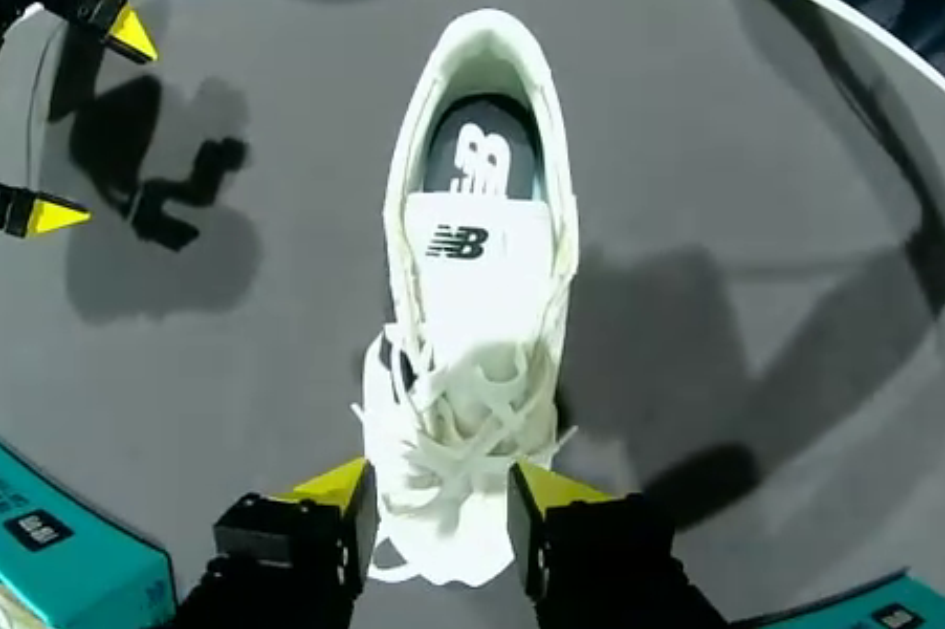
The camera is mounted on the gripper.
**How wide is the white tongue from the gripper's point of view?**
5 cm.

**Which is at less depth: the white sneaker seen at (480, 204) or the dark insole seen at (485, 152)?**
The white sneaker.

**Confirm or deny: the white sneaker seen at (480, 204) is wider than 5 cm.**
Yep.

